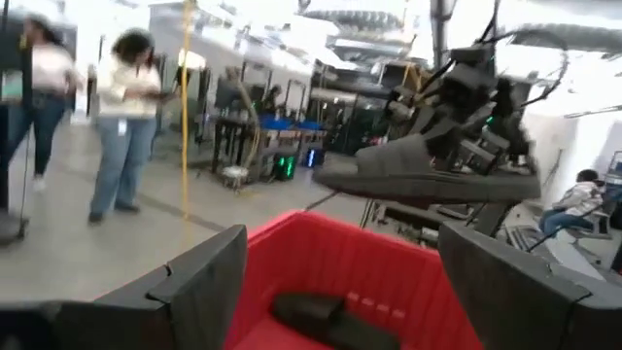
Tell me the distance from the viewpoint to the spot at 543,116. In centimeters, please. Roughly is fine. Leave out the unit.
461
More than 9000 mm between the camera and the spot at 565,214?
No.
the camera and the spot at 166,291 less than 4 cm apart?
No.
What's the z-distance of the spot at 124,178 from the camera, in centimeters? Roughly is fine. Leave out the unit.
276
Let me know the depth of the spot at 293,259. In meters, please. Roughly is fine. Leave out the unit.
0.67
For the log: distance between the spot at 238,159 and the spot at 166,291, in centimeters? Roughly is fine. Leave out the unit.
464
